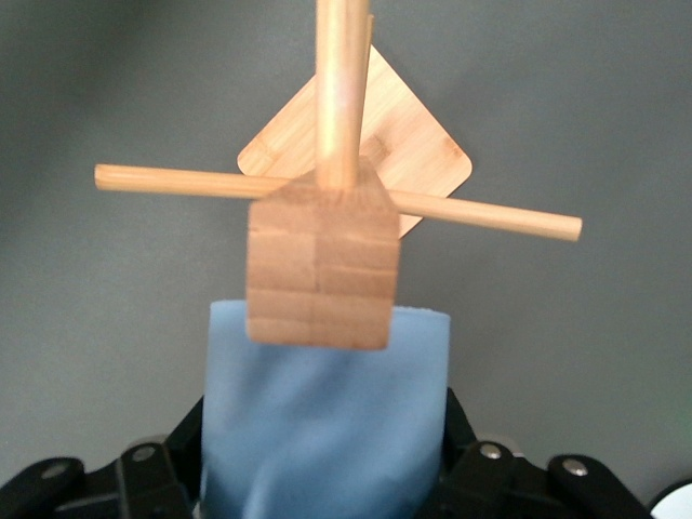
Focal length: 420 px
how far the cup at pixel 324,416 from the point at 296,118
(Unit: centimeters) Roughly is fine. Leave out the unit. 34
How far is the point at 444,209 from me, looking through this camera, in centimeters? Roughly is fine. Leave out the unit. 18
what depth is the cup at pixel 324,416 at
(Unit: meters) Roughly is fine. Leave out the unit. 0.10
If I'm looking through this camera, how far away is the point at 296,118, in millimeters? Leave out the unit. 393
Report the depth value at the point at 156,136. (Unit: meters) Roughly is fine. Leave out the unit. 0.41
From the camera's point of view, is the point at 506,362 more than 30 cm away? yep
